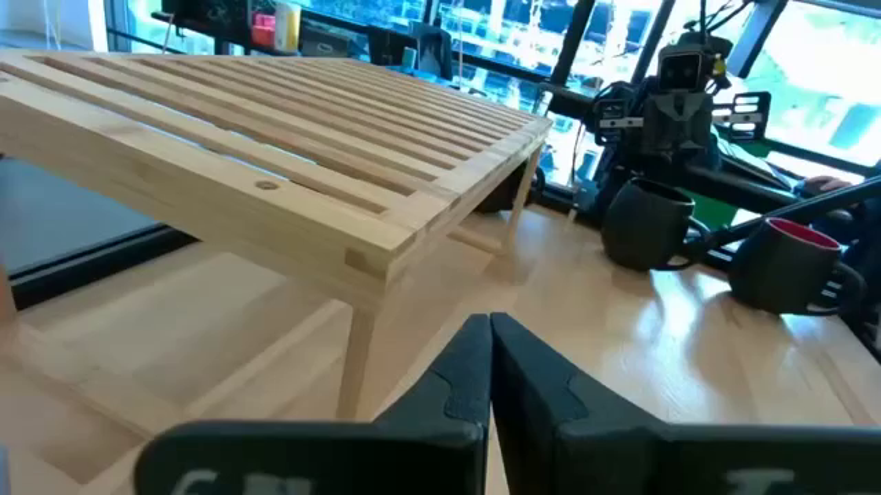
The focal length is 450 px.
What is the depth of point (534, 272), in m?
0.532
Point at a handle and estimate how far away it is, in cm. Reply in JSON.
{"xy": [851, 294], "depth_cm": 62.7}
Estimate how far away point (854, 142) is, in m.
2.881
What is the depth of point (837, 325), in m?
0.613
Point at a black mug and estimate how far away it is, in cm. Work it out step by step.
Position in the image: (785, 263)
Edges: (786, 313), (813, 231)
Size in the image = sqrt((813 - 786)**2 + (313 - 231)**2) = 86 px
Physical size ~ 11.4 cm
Depth = focal length * physical size / size in the image = 450 * 11.4 / 86 = 59.7 cm
